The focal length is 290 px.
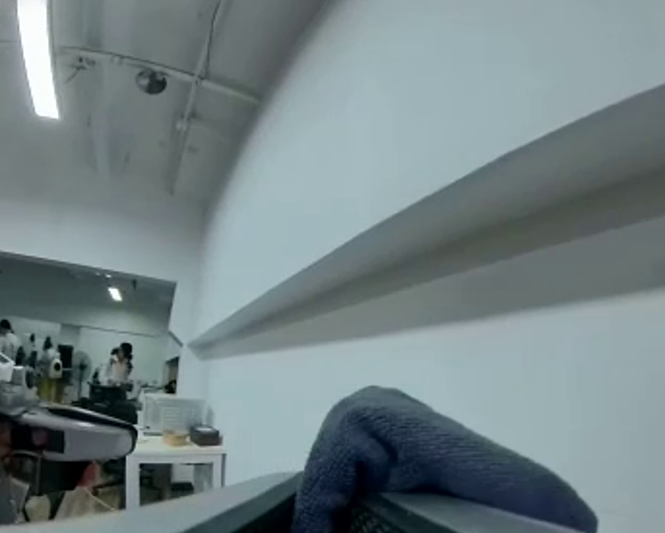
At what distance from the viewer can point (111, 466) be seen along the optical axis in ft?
5.386

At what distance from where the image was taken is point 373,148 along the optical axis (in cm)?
58.3

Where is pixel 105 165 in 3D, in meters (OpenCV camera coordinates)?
(-2.213, -1.099, 2.510)

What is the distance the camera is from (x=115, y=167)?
2.643 m

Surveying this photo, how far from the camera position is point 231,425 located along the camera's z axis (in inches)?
55.01

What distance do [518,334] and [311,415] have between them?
0.644m

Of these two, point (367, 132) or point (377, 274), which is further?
point (377, 274)

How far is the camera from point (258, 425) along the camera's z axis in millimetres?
1110

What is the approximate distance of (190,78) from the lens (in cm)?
173.2

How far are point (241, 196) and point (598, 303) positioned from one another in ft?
5.210

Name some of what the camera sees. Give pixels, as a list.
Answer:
- cloth (382, 464)

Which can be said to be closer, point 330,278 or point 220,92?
point 330,278

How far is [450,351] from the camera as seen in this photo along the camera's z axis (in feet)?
1.630

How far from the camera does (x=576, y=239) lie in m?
0.368

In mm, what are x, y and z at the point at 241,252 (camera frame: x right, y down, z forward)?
(-400, -67, 1278)

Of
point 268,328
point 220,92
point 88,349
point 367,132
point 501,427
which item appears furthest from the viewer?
point 88,349

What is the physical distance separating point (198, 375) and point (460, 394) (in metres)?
2.538

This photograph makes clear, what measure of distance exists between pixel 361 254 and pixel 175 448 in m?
1.544
